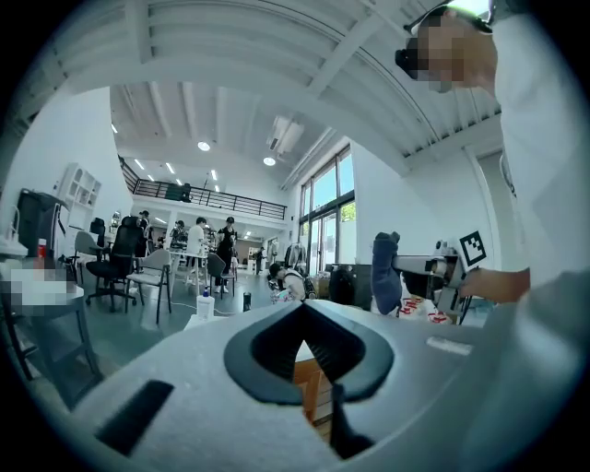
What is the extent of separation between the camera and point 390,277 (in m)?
0.205

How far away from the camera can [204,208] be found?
536.4 centimetres

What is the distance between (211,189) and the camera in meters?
5.901

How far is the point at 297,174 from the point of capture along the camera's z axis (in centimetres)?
597.3

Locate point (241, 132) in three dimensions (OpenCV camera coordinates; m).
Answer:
(-2.441, -4.399, 4.952)

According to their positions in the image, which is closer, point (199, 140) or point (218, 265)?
point (218, 265)

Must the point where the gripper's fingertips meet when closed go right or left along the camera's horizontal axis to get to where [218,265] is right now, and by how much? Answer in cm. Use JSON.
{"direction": "left", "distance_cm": 141.9}

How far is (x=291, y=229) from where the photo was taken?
619.5cm

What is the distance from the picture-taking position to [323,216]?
4.737 m

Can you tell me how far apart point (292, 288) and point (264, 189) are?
6.089m

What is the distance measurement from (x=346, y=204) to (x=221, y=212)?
515.5 cm

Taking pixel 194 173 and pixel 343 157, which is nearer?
pixel 343 157

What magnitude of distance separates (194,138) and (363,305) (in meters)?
9.015

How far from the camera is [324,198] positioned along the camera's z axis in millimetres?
4853

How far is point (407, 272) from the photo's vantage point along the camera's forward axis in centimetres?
20.9

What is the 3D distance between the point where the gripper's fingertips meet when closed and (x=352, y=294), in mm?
1966

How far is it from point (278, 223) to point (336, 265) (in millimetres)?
4993

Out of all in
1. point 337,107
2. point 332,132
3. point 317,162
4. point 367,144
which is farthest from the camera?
point 317,162

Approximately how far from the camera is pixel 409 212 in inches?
75.25

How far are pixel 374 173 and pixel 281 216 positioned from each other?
198.77 inches

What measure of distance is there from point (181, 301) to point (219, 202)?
5340mm

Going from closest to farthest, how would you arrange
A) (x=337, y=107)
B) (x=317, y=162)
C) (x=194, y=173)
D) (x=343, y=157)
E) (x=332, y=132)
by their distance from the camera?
1. (x=337, y=107)
2. (x=332, y=132)
3. (x=343, y=157)
4. (x=317, y=162)
5. (x=194, y=173)

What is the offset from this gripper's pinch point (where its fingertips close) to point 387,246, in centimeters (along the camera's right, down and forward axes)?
(14.4, -3.2, 10.4)

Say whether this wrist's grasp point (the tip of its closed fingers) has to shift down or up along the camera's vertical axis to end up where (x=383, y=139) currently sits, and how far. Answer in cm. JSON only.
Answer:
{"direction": "up", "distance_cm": 143.9}

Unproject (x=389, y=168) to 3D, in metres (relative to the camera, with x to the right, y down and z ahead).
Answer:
(1.777, -1.291, 2.283)

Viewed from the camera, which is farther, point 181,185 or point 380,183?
point 181,185

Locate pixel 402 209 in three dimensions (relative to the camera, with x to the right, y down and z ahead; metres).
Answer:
(1.779, -0.418, 2.041)
